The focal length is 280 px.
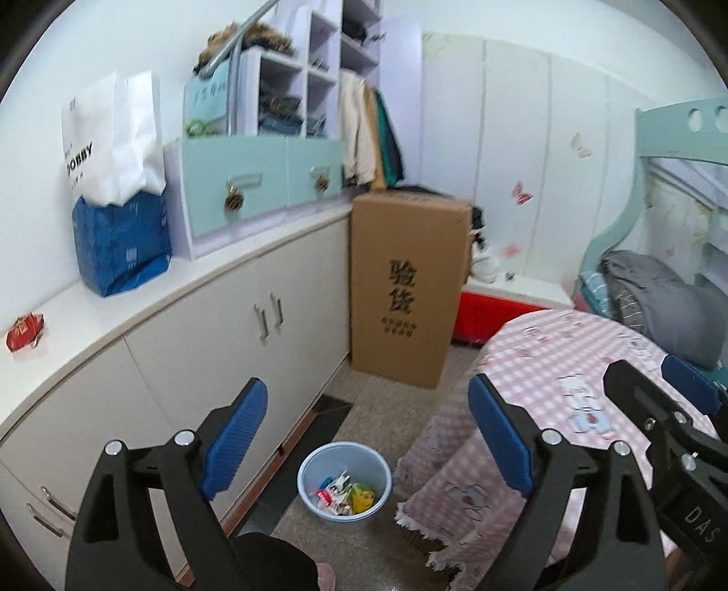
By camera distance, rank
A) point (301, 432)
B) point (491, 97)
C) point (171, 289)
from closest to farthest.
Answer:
point (171, 289) < point (301, 432) < point (491, 97)

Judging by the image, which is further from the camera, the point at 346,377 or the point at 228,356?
the point at 346,377

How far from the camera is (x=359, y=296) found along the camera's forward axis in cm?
118.4

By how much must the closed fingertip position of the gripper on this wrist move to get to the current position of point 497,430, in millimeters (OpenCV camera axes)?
(46, 10, -47)

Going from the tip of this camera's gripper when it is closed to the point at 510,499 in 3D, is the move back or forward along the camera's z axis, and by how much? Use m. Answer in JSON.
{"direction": "forward", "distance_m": 0.086}

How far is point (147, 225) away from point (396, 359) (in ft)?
3.607

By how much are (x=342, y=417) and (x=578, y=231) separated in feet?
5.407

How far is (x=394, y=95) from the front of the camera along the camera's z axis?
125.1cm

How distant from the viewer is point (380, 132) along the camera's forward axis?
42.36 inches

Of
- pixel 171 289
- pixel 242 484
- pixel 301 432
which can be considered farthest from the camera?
pixel 301 432

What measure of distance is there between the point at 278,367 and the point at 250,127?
2.372ft

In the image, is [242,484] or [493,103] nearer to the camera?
[242,484]

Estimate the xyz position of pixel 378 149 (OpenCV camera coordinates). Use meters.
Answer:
(0.053, -0.677, 1.094)

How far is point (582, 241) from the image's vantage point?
1.286 m

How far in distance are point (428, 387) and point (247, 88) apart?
1.379 metres

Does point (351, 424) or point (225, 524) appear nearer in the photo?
point (225, 524)

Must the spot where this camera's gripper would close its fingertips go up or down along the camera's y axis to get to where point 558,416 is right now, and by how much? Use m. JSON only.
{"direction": "down", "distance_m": 0.114}

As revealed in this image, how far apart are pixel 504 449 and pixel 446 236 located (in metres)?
0.934

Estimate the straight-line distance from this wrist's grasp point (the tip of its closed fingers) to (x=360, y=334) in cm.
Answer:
115.0

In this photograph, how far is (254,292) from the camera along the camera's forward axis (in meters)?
0.657

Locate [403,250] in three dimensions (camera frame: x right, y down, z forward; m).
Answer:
(0.137, -0.198, 1.017)

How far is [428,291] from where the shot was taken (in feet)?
3.478

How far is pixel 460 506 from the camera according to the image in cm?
31.5

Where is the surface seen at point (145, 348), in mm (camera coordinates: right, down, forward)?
(-394, 79, 382)

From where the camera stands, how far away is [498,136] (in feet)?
4.039

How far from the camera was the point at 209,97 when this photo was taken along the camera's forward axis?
0.599m

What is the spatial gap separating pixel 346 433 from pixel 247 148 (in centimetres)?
105.5
